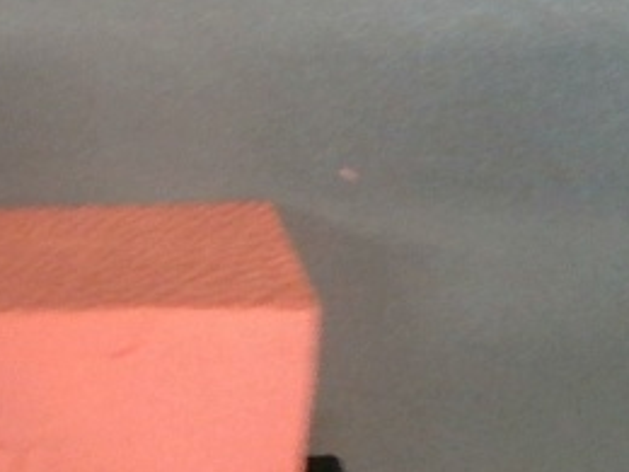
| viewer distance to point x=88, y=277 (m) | 0.129 |
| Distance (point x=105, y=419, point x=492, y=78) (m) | 0.096 |
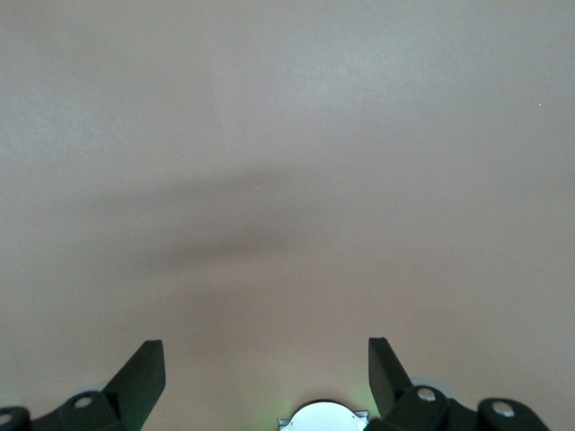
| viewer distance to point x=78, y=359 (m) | 0.692 |
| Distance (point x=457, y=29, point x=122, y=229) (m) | 0.631 |
